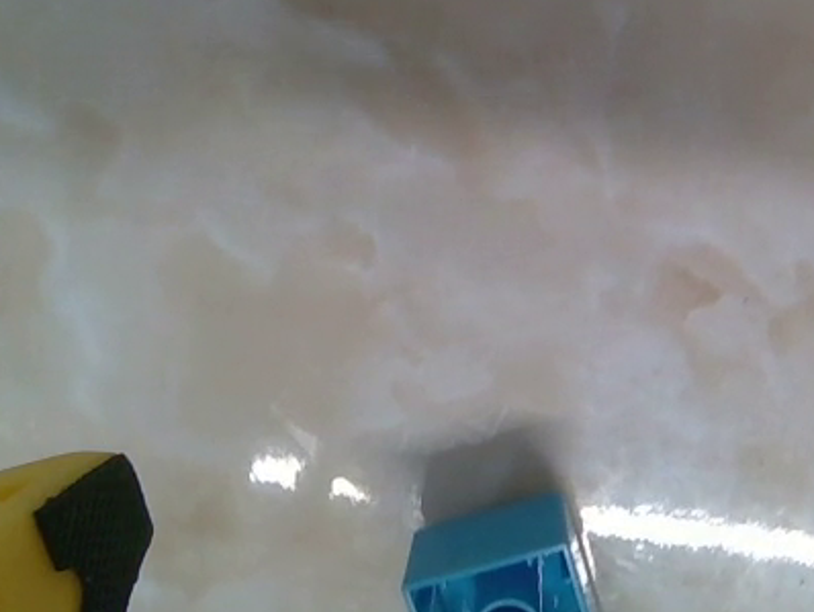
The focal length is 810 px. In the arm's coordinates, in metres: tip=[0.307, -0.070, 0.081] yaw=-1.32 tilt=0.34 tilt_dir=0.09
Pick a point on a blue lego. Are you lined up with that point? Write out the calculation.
Blue lego: at (498, 578)
Going straight down, the gripper lands at: (515, 335)
Offset right in the picture ≈ -0.004 m
Offset up in the picture ≈ -0.043 m
Picture right, in the arm's axes = (cos(yaw), sin(yaw)) = (cos(-1.32), sin(-1.32)) = (0.248, -0.969)
Picture up, in the arm's axes = (-sin(yaw), cos(yaw)) = (0.969, 0.248)
Move = offset right × picture right + offset up × picture up = -0.004 × (0.248, -0.969) + (-0.043) × (0.969, 0.248) = (-0.043, -0.007) m
Goal = tip + move = (0.307, -0.070) + (-0.043, -0.007) = (0.264, -0.077) m
Distance to move = √((-0.043)² + (-0.007)²) = 0.044 m
Lined up (within 0.02 m)? 0.044 ≥ 0.02, so no
